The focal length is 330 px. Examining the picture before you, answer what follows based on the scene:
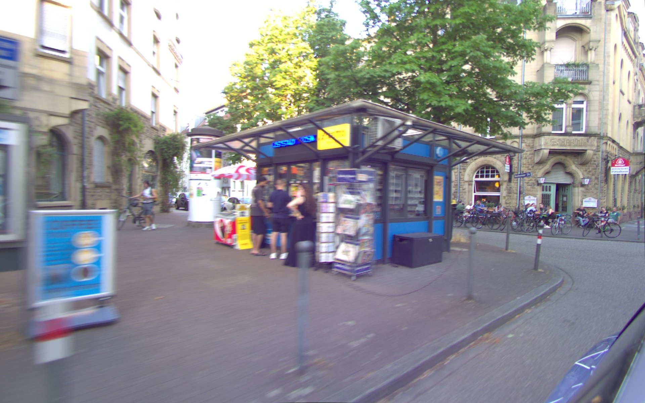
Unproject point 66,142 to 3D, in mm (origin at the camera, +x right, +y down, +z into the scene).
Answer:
(-9562, -2020, 12656)

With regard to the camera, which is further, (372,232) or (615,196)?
(615,196)

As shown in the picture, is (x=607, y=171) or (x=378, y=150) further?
(x=607, y=171)

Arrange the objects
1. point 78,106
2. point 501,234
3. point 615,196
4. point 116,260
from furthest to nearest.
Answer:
point 615,196 > point 501,234 > point 78,106 > point 116,260

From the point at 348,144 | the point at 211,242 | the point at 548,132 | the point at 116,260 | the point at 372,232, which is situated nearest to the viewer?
the point at 372,232

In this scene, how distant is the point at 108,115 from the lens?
1528cm

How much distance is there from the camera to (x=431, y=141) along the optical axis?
7.99 m

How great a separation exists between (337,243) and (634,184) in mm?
32348

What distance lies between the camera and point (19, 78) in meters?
4.16

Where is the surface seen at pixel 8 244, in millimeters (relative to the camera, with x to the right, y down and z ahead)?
(-2869, 416, 3089)

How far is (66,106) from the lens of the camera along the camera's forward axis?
10806 mm

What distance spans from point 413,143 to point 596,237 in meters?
12.6

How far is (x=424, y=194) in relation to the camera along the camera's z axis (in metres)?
8.11

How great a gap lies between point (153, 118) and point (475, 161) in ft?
70.8

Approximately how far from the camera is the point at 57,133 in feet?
39.9

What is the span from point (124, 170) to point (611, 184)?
1151 inches

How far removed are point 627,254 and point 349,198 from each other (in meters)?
9.41

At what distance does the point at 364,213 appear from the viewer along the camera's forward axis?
551 centimetres

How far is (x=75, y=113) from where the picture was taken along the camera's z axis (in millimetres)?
13012

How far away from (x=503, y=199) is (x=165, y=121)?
23.2 metres

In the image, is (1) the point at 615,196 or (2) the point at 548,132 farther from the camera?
(1) the point at 615,196

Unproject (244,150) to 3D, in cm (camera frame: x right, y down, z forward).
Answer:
(-222, -135, 1003)

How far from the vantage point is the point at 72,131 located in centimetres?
1286
